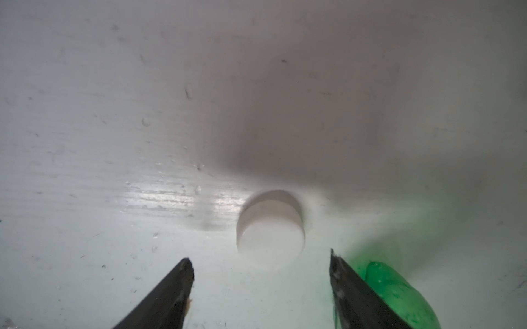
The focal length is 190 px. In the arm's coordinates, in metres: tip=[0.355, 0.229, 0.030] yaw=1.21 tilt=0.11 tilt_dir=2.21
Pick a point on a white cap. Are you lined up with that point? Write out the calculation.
White cap: at (271, 228)
Spot straight below the gripper: (261, 245)
Error right in the image ≈ 0.006 m
Error up in the image ≈ 0.011 m
Image right, in the arm's axes = (cos(yaw), sin(yaw)) = (cos(1.21), sin(1.21)) = (0.353, 0.936)
Image up, in the arm's axes = (-sin(yaw), cos(yaw)) = (-0.936, 0.353)
Move = error right × image right + error up × image up = 0.006 × (0.353, 0.936) + 0.011 × (-0.936, 0.353) = (-0.008, 0.009) m
Goal = tip + move = (0.355, 0.229) + (-0.008, 0.009) = (0.347, 0.238) m
Length of the move = √((-0.008)² + 0.009²) = 0.012 m
Lined up (within 0.02 m)? 0.012 < 0.02, so yes
